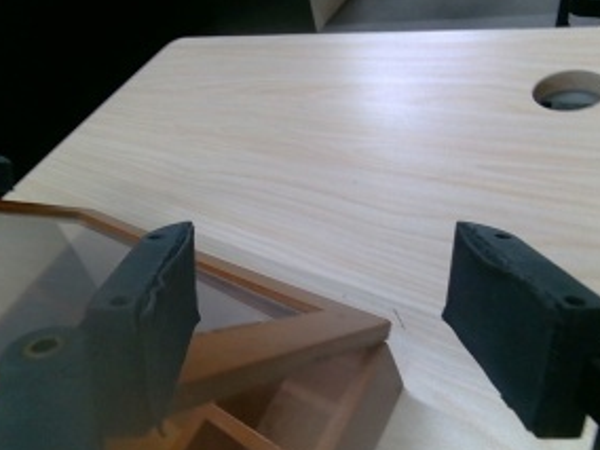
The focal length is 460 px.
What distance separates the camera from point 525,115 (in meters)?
0.350

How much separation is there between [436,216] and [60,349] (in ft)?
0.931

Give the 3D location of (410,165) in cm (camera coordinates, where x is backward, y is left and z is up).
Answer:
(-35.5, -8.5, 4.5)

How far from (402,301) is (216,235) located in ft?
0.541

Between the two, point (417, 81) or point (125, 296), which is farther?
point (417, 81)

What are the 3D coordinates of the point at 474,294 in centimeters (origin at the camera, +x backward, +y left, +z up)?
(-9.3, -3.5, -1.4)

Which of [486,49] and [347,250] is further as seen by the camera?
[486,49]

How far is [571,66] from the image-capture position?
0.366 meters

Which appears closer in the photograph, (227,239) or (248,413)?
(248,413)

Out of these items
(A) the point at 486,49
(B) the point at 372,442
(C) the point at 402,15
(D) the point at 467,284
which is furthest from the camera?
(C) the point at 402,15

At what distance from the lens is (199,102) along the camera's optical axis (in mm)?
535

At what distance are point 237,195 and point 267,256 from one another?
8.2 cm

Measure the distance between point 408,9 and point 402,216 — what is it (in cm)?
183.1

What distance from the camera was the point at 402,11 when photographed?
6.200ft

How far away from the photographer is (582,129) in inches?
12.71

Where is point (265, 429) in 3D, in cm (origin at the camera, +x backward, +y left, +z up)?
(-25.7, 2.0, -11.5)

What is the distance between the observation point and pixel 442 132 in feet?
1.206

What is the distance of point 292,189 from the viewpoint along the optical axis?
1.253 feet

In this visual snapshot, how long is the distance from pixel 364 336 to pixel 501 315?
0.429 ft

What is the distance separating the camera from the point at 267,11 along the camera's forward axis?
1.474 m

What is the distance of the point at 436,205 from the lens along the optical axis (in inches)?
12.69

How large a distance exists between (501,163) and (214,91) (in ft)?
1.127

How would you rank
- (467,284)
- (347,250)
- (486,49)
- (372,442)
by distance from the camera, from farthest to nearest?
(486,49) → (347,250) → (372,442) → (467,284)
